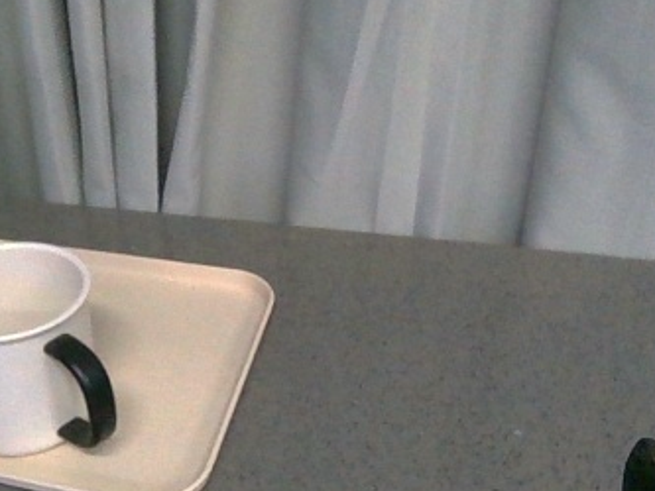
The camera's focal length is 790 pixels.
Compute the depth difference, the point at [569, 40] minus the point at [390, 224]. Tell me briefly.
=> -91 millimetres, approximately.
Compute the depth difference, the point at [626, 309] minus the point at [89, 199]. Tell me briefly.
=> -110 millimetres, approximately.
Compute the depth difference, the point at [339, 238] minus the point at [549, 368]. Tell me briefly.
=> 146 millimetres, approximately.
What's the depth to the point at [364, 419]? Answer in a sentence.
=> That's 459 millimetres.
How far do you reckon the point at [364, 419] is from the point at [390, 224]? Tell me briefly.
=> approx 227 millimetres
